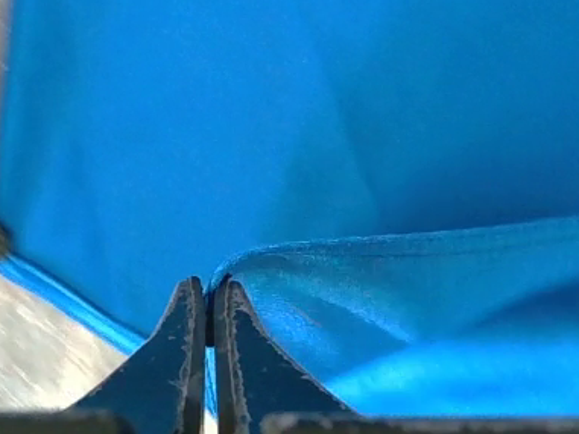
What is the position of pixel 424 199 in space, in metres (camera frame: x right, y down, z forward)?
(0.036, -0.005, 0.184)

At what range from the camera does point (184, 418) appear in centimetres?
7.4

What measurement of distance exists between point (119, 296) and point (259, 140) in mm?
87

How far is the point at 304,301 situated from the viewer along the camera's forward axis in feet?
0.610

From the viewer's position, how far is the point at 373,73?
0.183m

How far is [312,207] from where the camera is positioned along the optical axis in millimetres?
200

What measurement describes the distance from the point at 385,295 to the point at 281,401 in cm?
10.6

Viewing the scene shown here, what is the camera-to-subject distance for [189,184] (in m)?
0.218

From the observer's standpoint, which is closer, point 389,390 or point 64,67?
point 389,390

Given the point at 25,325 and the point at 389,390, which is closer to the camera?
the point at 389,390

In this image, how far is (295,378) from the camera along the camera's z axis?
0.296ft

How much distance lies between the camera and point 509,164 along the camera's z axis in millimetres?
173

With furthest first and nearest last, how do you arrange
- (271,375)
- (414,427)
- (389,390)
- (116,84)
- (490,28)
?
(116,84)
(389,390)
(490,28)
(271,375)
(414,427)

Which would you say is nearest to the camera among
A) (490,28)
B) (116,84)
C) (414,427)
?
(414,427)

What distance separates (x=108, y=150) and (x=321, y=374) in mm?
107

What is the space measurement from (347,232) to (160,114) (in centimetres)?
7.4

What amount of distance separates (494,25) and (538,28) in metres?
0.010

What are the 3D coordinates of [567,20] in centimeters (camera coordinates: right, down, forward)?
(6.4, -4.6, 16.0)

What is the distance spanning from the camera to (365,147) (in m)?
0.188

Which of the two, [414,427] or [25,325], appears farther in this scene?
[25,325]

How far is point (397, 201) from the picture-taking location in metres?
0.188

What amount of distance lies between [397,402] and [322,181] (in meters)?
0.069

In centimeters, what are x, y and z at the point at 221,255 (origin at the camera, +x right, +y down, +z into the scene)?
(-2.3, 1.3, 21.9)
